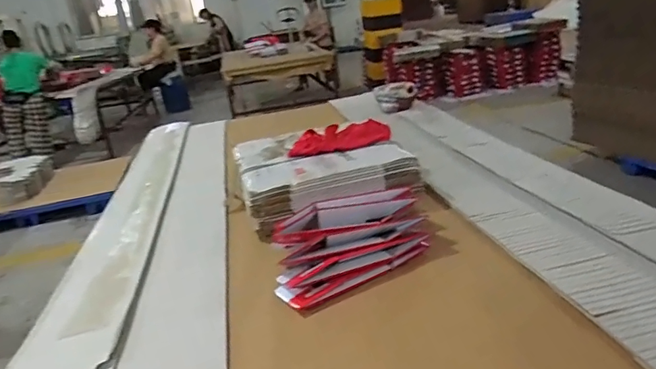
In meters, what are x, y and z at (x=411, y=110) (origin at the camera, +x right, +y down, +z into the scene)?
(0.406, -0.361, 2.299)

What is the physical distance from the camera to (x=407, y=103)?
7.539 ft

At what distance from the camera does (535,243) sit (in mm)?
1092

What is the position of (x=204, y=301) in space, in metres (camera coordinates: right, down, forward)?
(-0.252, 0.238, 0.963)

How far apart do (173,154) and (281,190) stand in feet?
3.370

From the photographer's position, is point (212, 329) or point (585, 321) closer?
point (585, 321)

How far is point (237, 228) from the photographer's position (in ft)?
4.301

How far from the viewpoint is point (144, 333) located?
875mm

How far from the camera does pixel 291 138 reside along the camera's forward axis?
5.470 ft

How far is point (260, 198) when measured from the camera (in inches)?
47.38

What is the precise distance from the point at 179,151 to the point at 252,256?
3.589ft

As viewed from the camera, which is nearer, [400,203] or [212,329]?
[212,329]

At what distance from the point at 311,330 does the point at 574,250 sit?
59.9 centimetres

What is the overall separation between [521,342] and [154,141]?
197.5 centimetres

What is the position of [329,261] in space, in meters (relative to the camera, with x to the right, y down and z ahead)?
(0.003, 0.155, 0.952)

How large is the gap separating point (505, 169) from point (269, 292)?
0.938 m

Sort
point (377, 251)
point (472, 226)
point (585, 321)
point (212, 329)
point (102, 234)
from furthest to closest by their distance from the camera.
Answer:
point (102, 234), point (472, 226), point (377, 251), point (212, 329), point (585, 321)

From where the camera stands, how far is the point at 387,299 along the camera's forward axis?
0.921 m

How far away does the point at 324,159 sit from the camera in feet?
4.328

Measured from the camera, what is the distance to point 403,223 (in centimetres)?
109.4

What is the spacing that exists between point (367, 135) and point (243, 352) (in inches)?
32.83

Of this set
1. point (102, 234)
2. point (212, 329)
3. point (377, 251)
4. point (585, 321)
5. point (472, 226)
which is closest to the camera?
point (585, 321)

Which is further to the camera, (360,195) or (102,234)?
(102,234)
